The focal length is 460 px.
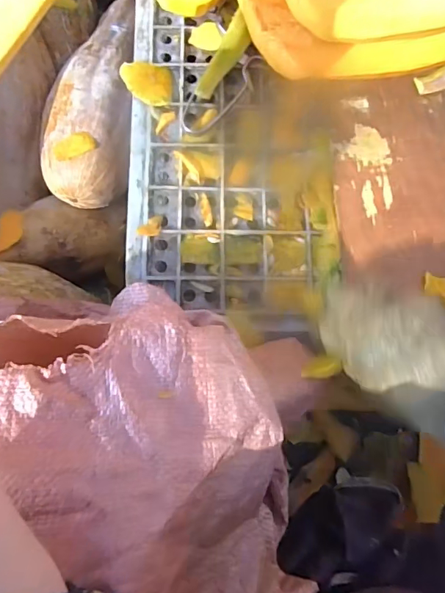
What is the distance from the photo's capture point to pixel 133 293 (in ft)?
1.18

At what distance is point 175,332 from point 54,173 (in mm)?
329

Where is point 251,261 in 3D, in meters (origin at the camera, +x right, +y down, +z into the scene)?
(0.026, -0.032, 0.419)

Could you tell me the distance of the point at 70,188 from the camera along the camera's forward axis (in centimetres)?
51.1

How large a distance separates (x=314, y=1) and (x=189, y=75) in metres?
0.16

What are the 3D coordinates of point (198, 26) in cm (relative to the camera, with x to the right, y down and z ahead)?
(-2.5, -27.9, 45.9)

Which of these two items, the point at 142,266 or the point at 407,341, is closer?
the point at 407,341

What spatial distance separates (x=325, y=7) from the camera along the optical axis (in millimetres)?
332

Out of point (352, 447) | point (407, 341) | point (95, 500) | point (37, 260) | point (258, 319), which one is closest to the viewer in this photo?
point (95, 500)

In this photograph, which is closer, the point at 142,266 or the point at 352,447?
the point at 142,266

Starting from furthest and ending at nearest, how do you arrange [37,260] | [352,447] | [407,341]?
1. [352,447]
2. [37,260]
3. [407,341]

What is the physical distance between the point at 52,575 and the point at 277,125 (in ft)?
1.29

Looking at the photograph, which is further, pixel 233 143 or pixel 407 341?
pixel 233 143

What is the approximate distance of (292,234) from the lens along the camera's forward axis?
0.42 meters

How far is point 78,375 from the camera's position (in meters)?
0.27

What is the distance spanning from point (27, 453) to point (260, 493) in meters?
0.15

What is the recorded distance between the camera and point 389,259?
40.9 centimetres

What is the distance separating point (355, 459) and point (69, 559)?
0.52 m

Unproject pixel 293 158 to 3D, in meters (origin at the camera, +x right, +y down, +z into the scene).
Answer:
(0.066, -0.130, 0.432)

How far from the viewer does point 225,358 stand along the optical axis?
0.28 metres

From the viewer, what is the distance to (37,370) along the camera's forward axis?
26.7 cm

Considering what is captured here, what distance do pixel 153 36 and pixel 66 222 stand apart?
23.6 centimetres

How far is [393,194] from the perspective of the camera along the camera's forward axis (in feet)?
1.38
